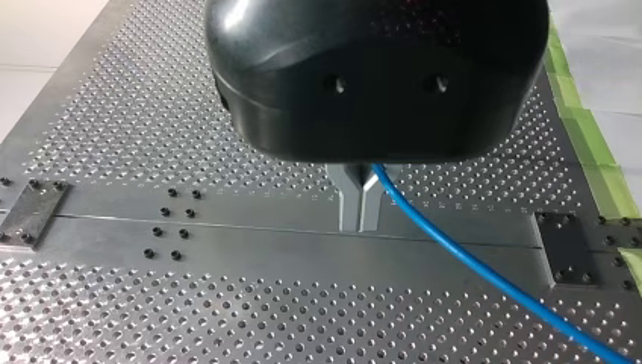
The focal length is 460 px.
1. Now determine: the surface at <574, 20> or the surface at <143, 314>, which is farther from the camera?
The surface at <574, 20>
2. distance from camera to the surface at <249, 263>?
512mm
3. In this image, which is closer: the surface at <604, 150> or the surface at <570, 345>?
The surface at <570, 345>
4. By how much does the camera's distance to the surface at <188, 117> exceed its distance to the surface at <536, 237>?
127mm
5. Find the real distance, not the image one, between the surface at <188, 117> and the surface at <604, 150>.
591mm
